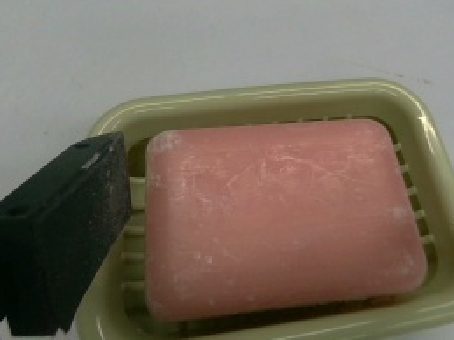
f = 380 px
longest extent of the pink soap bar - 0.07 metres
width of the pink soap bar - 0.05 metres
distance the pink soap bar at (283,230) to the soap dish at (113,318) - 0.05 metres
